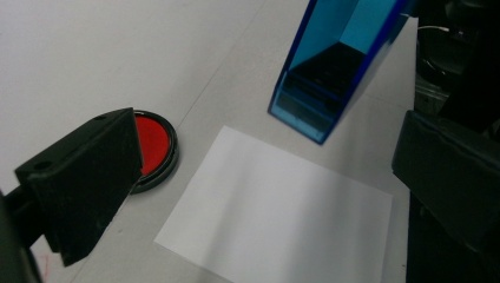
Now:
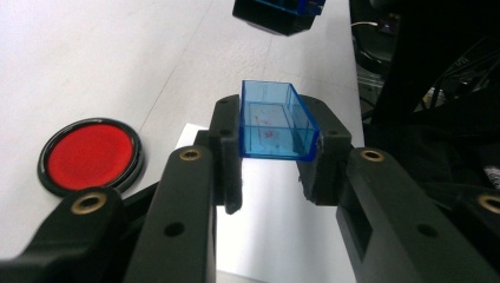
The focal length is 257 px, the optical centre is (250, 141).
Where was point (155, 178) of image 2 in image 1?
[185, 178]
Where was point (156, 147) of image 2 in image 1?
[191, 147]
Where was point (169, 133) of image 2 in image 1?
[205, 134]
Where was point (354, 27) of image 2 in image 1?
[420, 31]
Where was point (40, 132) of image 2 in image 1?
[90, 116]
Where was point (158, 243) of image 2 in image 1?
on the gripper
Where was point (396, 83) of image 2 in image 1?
[461, 104]
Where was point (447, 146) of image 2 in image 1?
out of view
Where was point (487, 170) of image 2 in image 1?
out of view
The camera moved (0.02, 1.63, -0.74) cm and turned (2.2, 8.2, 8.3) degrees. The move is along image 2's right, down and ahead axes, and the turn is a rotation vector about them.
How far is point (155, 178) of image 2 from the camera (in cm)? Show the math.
In image 1: (185, 178)
Lens distortion: small
Corrected for the turn = (185, 178) rotated by (-2.2, -8.2, -8.3) degrees = (151, 202)
Shift in y = 202 - 178 = 24 px
Pixels from centre = 202 - 141 = 61 px
Depth = (focal length × move down - pixels from centre × move ahead) / shift = (257 × 1.63 - 61 × (-0.74)) / 24 = (418.91 - (-45.14)) / 24 = 464.05 / 24 = 19.3 cm
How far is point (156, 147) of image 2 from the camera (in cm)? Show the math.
In image 1: (191, 147)
Lens distortion: small
Corrected for the turn = (191, 147) rotated by (-2.2, -8.2, -8.3) degrees = (153, 169)
Shift in y = 169 - 147 = 22 px
Pixels from centre = 169 - 141 = 28 px
Depth = (focal length × move down - pixels from centre × move ahead) / shift = (257 × 1.63 - 28 × (-0.74)) / 22 = (418.91 - (-20.72)) / 22 = 439.63 / 22 = 20.0 cm
